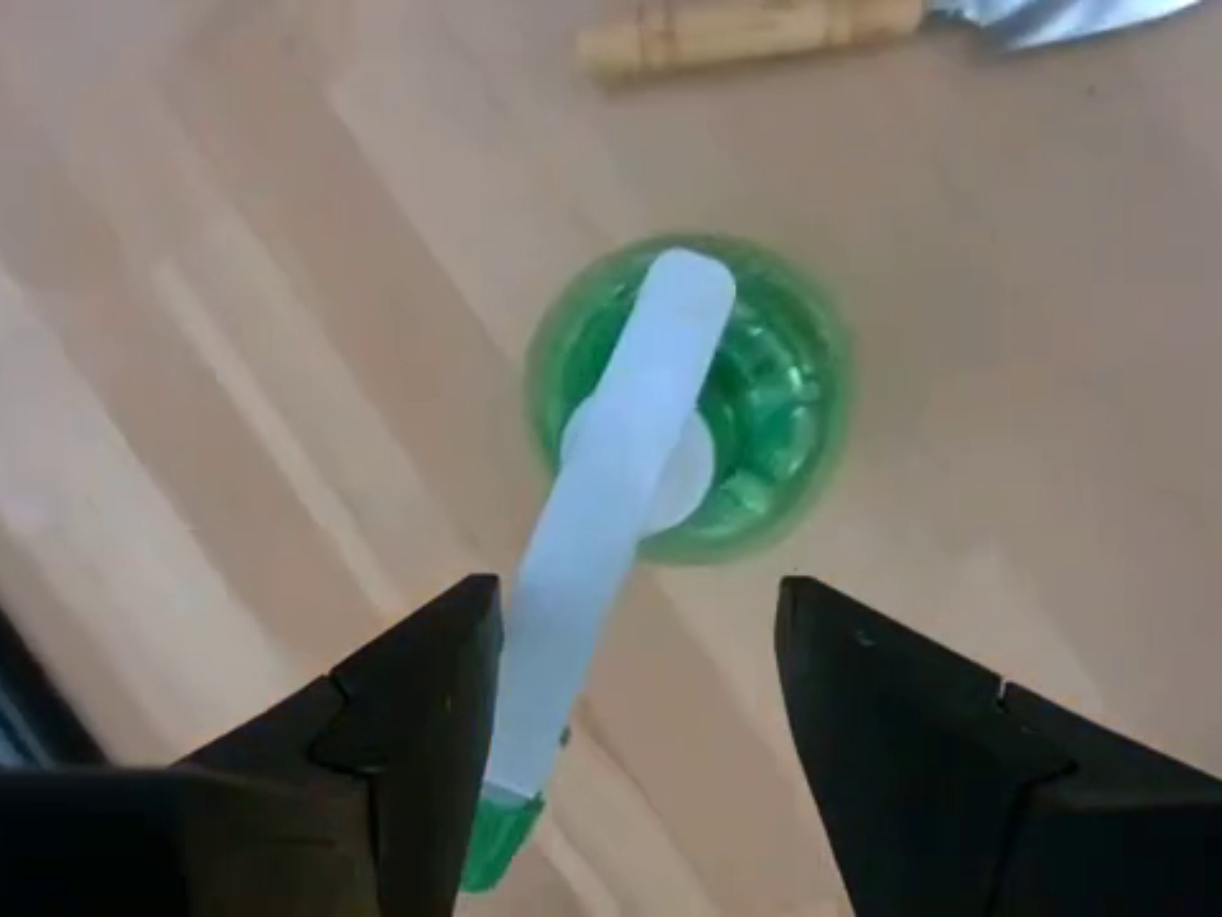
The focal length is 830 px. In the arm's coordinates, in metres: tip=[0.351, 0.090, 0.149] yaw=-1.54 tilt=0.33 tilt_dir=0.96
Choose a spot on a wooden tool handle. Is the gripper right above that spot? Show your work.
Wooden tool handle: pixel (630, 52)
Spot straight below the gripper: (727, 453)
Gap right in the image ~ -0.030 m
Gap up in the image ~ 0.118 m
Image right, in the arm's axes = (cos(yaw), sin(yaw)) = (cos(-1.54), sin(-1.54)) = (0.031, -1.000)
Image up, in the arm's axes = (-sin(yaw), cos(yaw)) = (1.000, 0.031)
Move = gap right * image right + gap up * image up = -0.030 * (0.031, -1.000) + 0.118 * (1.000, 0.031) = (0.117, 0.034) m
Target = tip + move = (0.351, 0.090) + (0.117, 0.034) = (0.468, 0.124) m
Length of the move = sqrt(0.117**2 + 0.034**2) = 0.122 m
Lined up (within 0.02 m)? 0.122 >= 0.02, so no
